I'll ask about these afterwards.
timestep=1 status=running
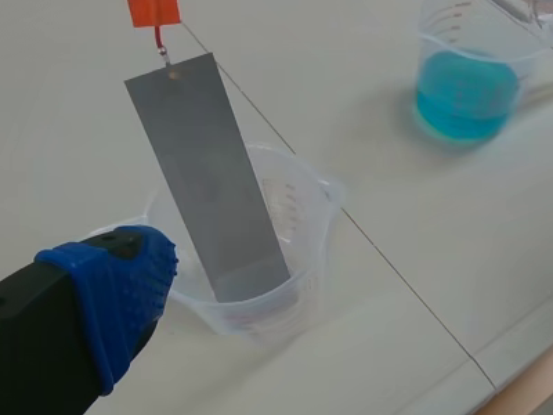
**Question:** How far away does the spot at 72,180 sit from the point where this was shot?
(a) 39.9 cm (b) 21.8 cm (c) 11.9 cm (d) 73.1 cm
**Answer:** a

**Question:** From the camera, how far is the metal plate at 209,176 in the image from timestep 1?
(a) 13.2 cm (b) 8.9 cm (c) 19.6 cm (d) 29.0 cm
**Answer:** d

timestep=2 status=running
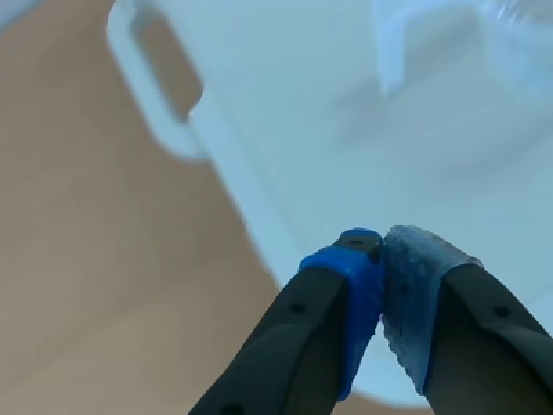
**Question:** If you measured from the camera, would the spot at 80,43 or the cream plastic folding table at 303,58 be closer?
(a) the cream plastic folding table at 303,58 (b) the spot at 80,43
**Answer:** a

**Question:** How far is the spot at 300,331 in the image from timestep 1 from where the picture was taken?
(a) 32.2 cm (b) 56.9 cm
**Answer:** a

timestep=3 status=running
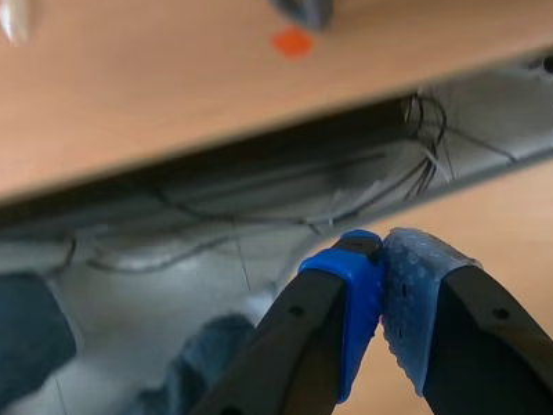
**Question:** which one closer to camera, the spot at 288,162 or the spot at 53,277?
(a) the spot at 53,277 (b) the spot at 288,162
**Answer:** b

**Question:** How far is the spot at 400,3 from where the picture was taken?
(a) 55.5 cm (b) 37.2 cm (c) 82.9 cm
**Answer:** b

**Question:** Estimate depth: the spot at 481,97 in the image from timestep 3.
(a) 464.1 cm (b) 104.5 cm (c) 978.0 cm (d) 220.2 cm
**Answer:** b

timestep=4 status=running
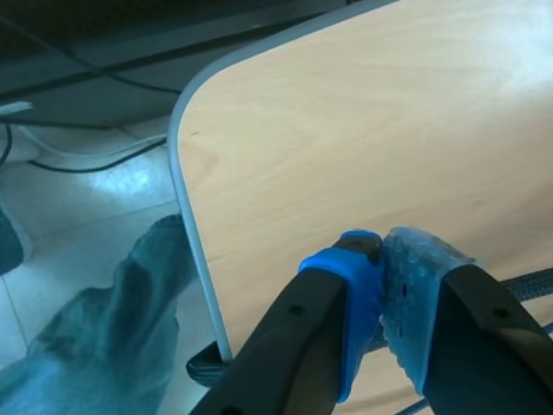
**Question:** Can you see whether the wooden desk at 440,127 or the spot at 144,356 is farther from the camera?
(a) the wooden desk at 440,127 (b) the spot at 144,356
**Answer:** b

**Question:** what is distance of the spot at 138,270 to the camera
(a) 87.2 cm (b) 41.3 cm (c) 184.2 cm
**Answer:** a

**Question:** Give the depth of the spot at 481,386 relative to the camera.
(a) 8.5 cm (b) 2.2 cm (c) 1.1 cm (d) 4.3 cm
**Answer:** a

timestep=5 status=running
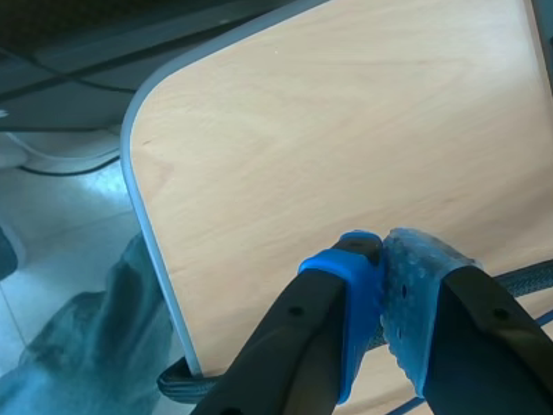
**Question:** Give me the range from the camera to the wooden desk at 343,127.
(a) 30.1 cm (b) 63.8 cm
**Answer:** a

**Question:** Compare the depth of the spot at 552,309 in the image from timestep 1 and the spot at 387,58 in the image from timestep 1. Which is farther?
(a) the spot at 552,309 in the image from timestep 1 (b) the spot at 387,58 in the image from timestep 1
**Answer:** b

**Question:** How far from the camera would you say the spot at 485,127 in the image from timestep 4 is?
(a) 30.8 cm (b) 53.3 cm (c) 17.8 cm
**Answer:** a

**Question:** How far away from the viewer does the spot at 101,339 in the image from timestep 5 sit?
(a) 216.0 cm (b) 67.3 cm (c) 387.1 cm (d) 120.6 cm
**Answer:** b

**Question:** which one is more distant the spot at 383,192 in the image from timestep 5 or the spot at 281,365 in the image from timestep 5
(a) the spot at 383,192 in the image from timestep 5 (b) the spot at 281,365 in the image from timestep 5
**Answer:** a

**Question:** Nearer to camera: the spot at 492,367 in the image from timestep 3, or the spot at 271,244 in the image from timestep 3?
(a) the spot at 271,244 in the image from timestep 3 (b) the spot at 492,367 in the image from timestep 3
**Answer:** b

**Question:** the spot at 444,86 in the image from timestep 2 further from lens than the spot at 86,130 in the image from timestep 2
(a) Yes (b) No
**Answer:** b

